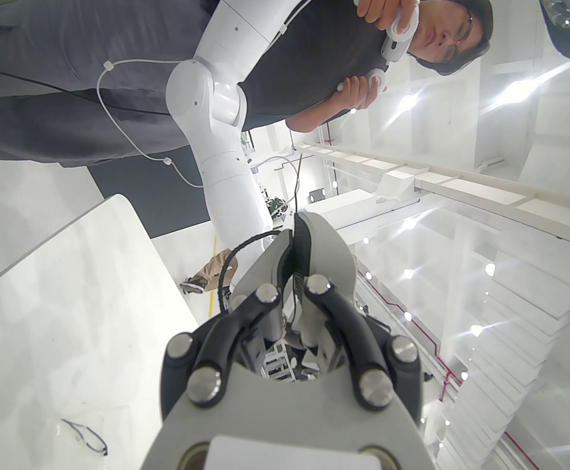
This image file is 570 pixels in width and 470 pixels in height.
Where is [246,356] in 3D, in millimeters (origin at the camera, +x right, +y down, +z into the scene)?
(-13, 42, 81)

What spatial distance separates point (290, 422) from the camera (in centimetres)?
5.4

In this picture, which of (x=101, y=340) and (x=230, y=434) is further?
(x=101, y=340)

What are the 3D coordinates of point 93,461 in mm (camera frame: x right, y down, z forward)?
(-263, 311, 287)

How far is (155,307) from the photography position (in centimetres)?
59.7

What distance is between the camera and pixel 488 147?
243.7cm

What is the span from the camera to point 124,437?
1.174 ft

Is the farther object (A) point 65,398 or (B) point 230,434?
(A) point 65,398

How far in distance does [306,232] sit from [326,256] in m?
0.017

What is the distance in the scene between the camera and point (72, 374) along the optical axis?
0.308 meters

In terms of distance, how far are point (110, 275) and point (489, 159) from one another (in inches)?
138.80

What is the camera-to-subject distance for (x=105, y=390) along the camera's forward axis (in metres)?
0.357

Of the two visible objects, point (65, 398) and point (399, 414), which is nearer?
point (399, 414)

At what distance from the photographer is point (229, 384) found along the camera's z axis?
62mm

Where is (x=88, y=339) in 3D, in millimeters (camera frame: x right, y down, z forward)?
(-314, 168, 358)

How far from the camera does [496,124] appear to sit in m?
2.286

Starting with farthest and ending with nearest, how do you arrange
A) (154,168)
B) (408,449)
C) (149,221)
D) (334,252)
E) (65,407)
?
1. (149,221)
2. (154,168)
3. (65,407)
4. (334,252)
5. (408,449)

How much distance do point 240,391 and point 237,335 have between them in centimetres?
1.8

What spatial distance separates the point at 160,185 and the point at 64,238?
4.399 ft

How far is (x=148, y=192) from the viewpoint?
5.165 ft

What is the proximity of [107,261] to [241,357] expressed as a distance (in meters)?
0.520

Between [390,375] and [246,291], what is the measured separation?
59 mm

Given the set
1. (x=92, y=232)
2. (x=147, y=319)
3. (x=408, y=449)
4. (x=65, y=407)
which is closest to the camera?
(x=408, y=449)
